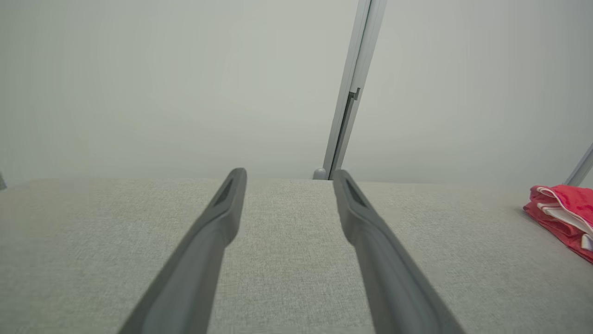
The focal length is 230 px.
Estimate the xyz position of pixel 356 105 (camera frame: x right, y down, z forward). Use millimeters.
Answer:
(177, -155, 665)

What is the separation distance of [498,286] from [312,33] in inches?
23.14

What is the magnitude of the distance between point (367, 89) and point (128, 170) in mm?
735

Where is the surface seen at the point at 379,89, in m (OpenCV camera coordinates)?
(0.239, -0.198, 0.651)

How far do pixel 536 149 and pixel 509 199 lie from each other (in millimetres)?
606

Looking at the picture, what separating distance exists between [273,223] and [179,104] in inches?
18.50

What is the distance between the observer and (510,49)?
2.095 feet

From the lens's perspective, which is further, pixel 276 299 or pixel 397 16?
pixel 397 16

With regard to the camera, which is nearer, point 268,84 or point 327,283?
point 327,283

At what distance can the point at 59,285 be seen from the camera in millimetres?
191

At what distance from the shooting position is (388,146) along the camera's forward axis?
2.419ft

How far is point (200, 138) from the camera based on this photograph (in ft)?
2.12

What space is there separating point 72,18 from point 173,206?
0.54 meters

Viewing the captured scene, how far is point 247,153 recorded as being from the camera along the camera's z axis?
683 mm

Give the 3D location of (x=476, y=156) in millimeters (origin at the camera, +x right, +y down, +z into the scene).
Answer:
(642, -8, 797)

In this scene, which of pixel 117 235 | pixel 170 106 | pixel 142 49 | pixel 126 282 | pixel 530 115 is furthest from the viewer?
pixel 530 115

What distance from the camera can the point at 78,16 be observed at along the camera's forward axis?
19.13 inches

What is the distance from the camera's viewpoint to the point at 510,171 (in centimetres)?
84.9

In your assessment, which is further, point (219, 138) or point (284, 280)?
point (219, 138)

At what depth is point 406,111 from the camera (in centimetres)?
68.9

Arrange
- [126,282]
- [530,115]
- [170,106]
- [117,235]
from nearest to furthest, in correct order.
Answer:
[126,282] → [117,235] → [170,106] → [530,115]

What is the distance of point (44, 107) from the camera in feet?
1.84

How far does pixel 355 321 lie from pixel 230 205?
0.613ft
